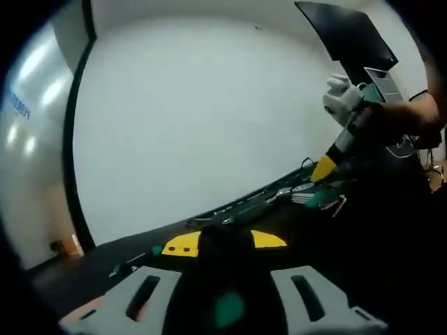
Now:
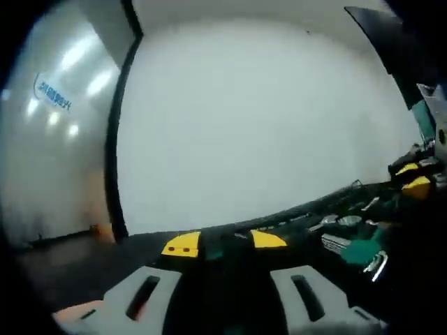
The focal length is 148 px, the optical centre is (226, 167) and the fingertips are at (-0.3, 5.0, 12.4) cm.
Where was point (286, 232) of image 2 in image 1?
[245, 208]
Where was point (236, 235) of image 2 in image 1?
[198, 220]
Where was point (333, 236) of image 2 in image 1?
[299, 194]
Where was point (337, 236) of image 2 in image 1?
[302, 193]
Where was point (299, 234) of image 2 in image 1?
[259, 206]
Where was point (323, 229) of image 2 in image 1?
[279, 199]
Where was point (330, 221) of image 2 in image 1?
[284, 192]
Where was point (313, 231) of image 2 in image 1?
[269, 203]
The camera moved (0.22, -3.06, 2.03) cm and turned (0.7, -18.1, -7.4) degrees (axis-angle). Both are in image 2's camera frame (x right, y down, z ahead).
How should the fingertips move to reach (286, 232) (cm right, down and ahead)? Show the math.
Match in image 1: (245, 208)
Lens distortion: too large to triangulate
Estimated depth ≈ 27.2 cm
Right of the camera ≈ 12.6 cm
Down from the camera ≈ 13.7 cm
From the fingertips = (right, down, depth) − fingertips = (12.6, 13.7, 27.2) − (-0.3, 5.0, 12.4) = (12.9, 8.7, 14.8) cm
Would the fingertips close on that exact spot? no
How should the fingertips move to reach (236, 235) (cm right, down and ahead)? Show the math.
Match in image 1: (198, 220)
Lens distortion: too large to triangulate
Estimated depth ≈ 33.9 cm
Right of the camera ≈ 2.5 cm
Down from the camera ≈ 17.0 cm
From the fingertips = (right, down, depth) − fingertips = (2.5, 17.0, 33.9) − (-0.3, 5.0, 12.4) = (2.8, 12.0, 21.5) cm
Would the fingertips close on that exact spot? no
